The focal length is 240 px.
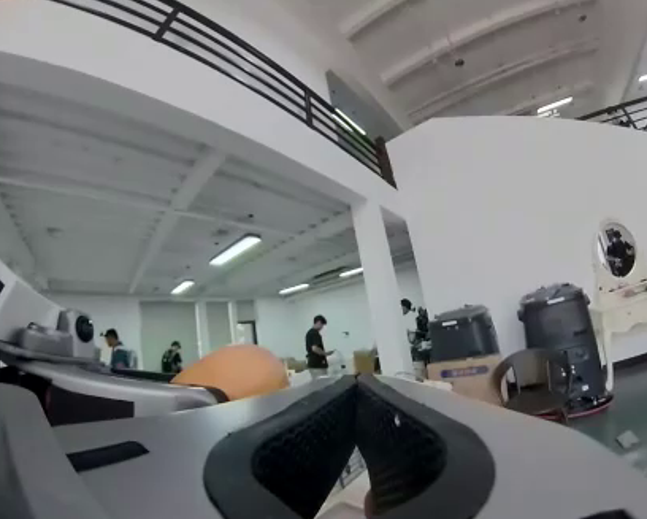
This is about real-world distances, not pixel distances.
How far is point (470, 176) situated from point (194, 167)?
106.64 inches

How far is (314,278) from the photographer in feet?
17.073

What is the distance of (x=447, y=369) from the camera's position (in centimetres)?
155.9

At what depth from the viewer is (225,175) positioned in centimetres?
185.2

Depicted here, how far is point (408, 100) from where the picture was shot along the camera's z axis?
4.844 meters

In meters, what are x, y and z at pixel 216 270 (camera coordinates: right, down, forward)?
(-1.865, 0.190, 4.052)

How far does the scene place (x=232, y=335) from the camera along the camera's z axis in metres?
4.870

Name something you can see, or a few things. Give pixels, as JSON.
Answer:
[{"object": "bun", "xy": [233, 369]}]

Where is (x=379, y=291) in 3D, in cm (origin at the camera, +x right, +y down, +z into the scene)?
(47.9, 27.3, 199.7)

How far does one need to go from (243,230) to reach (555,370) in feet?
10.677

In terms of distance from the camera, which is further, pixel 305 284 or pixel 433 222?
pixel 305 284

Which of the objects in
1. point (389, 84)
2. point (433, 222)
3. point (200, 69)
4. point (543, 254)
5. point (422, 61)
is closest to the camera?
point (200, 69)

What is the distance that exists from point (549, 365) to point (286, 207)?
2.708 metres

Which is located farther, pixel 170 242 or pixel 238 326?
pixel 238 326

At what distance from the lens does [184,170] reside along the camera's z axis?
5.709 ft

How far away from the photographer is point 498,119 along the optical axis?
2.131m

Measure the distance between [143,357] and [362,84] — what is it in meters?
6.175

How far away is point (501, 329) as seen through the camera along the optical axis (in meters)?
1.942
